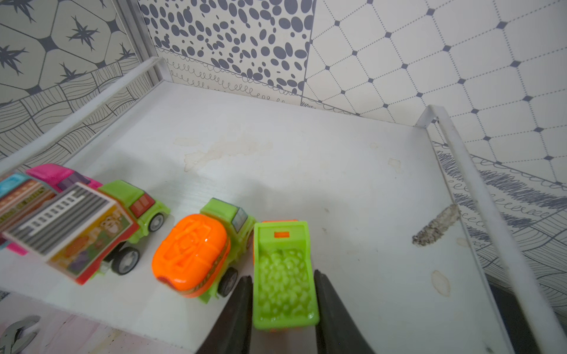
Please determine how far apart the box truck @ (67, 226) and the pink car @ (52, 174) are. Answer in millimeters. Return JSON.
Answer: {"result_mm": 48}
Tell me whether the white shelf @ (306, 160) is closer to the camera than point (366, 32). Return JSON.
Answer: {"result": true}
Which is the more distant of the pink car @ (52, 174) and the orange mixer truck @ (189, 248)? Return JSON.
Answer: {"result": "pink car"}
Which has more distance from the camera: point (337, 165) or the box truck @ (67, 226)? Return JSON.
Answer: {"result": "point (337, 165)"}
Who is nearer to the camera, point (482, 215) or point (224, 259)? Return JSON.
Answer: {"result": "point (224, 259)"}
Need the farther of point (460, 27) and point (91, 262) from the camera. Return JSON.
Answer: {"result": "point (460, 27)"}
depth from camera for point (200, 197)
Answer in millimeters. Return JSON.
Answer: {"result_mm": 137}
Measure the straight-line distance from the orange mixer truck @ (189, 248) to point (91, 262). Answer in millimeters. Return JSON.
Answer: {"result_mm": 49}
